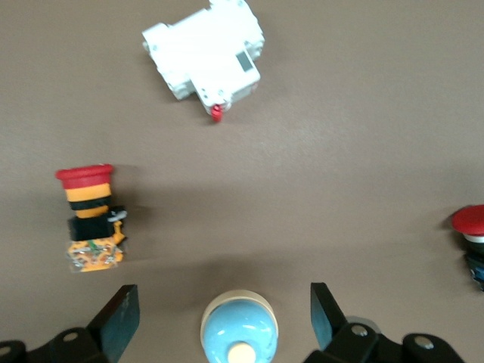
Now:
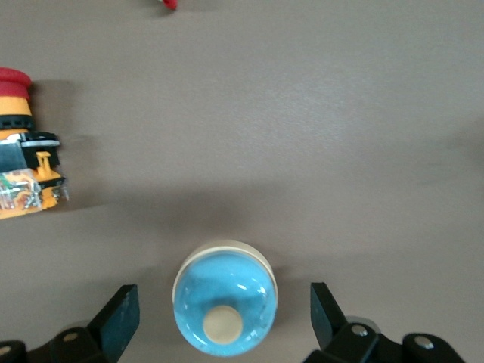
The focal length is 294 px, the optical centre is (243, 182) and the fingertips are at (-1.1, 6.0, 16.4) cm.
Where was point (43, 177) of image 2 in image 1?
[117, 240]
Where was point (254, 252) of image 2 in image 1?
[262, 301]
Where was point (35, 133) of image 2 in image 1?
[114, 208]
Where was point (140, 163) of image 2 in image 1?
[182, 230]
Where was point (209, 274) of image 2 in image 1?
[229, 317]
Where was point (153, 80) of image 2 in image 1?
[198, 170]
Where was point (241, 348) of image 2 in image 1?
out of view
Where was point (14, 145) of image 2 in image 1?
[102, 220]
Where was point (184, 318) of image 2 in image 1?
[211, 350]
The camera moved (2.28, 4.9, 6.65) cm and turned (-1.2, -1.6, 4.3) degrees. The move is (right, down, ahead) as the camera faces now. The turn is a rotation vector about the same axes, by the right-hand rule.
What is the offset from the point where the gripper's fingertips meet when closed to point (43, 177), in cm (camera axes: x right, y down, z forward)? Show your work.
In image 1: (117, 240)
Lens distortion: small
Corrected for the turn = (117, 240) rotated by (1.2, 1.6, -4.3) degrees = (131, 242)
Disparity in x = 131 - 43 = 88 px
Pixels from centre = 131 - 243 = -112 px
Depth = (focal length · move right - pixels from centre · move ahead) / disparity = (294 · 2.28 - (-112) · 6.65) / 88 = (670.32 - (-744.8)) / 88 = 1415.12 / 88 = 16.1 cm
Right of the camera = (x - centre x) · depth / focal length = (43 - 243) · 16.1 / 294 = -11.0 cm
Down from the camera = (y - centre y) · depth / focal length = (177 - 182) · 16.1 / 294 = -0.3 cm
From the fingertips = (right, down, depth) - fingertips = (-11.0, -0.3, 16.1) - (-1.1, 6.0, 16.4) = (-9.9, -6.3, -0.3) cm
Between the fingers? no
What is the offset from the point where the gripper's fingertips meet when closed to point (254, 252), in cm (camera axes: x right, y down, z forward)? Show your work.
In image 1: (262, 301)
Lens distortion: small
Corrected for the turn = (262, 301) rotated by (1.2, 1.6, -4.3) degrees = (279, 292)
Disparity in y = 292 - 252 = 40 px
Pixels from centre = 292 - 182 = 110 px
Depth = (focal length · move down - pixels from centre · move ahead) / disparity = (294 · 4.9 - 110 · 6.65) / 40 = (1440.6 - 731.5) / 40 = 709.1 / 40 = 17.7 cm
Right of the camera = (x - centre x) · depth / focal length = (254 - 243) · 17.7 / 294 = 0.7 cm
Down from the camera = (y - centre y) · depth / focal length = (252 - 182) · 17.7 / 294 = 4.2 cm
From the fingertips = (right, down, depth) - fingertips = (0.7, 4.2, 17.7) - (-1.1, 6.0, 16.4) = (1.8, -1.8, 1.3) cm
Between the fingers? maybe
